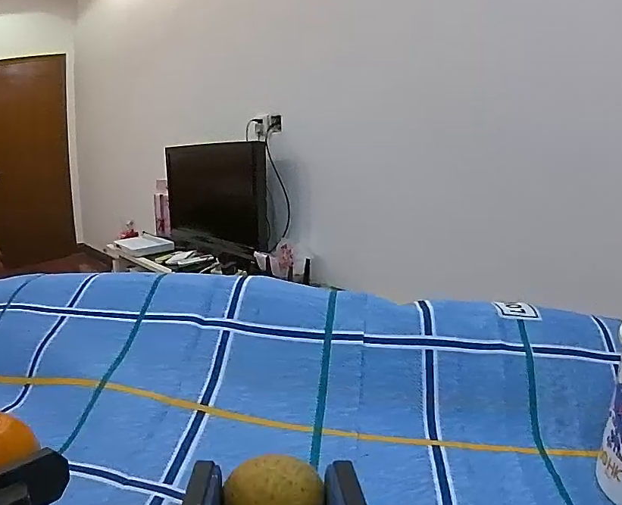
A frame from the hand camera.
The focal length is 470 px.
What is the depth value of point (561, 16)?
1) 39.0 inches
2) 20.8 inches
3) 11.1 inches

1)

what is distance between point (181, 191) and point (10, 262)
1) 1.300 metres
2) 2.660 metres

2)

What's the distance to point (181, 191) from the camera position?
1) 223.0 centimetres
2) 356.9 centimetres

1)

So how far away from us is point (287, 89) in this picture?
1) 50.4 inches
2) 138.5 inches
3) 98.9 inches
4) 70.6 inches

4)

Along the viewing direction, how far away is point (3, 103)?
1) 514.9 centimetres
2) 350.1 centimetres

2)

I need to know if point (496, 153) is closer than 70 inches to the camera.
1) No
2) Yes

2)

